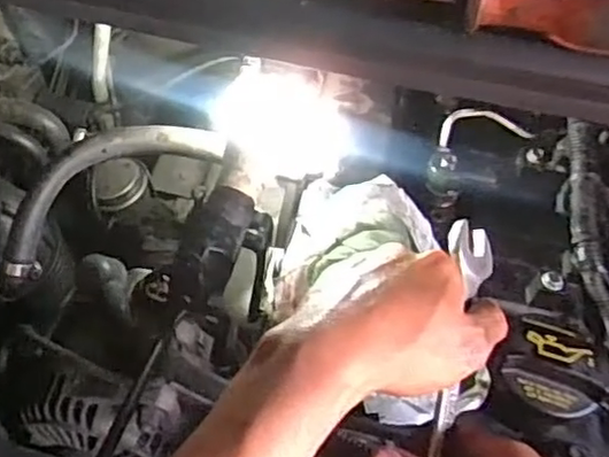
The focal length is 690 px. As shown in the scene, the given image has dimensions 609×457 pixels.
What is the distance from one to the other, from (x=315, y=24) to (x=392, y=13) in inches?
1.46

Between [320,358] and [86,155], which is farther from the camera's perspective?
[86,155]

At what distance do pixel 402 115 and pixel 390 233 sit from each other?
0.454ft

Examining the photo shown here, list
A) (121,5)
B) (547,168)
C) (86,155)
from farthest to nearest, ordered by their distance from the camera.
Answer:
(547,168) > (86,155) > (121,5)

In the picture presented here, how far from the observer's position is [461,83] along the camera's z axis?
329 mm

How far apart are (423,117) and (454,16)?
31.4 centimetres

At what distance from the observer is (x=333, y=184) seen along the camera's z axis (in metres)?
0.55

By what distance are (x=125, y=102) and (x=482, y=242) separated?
0.53 m

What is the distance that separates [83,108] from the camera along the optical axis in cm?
84.6

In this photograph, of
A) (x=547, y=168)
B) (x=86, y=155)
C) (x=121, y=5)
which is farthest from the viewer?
(x=547, y=168)

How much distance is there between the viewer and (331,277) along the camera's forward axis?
16.56 inches

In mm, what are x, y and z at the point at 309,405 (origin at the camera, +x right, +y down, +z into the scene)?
(0, 78, 335)

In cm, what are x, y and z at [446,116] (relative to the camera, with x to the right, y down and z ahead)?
(11.8, -9.7, 60.5)

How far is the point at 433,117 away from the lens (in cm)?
61.5

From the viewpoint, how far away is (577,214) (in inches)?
21.54

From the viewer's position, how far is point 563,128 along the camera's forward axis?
592 millimetres

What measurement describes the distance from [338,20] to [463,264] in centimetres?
17.8

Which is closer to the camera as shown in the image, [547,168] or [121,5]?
[121,5]

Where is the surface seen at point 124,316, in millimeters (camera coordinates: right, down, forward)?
(-134, 64, 516)

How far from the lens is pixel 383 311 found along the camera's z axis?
0.38 metres

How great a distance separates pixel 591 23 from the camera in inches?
11.63

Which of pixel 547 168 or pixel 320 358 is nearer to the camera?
pixel 320 358

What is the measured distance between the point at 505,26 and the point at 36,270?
0.39 meters
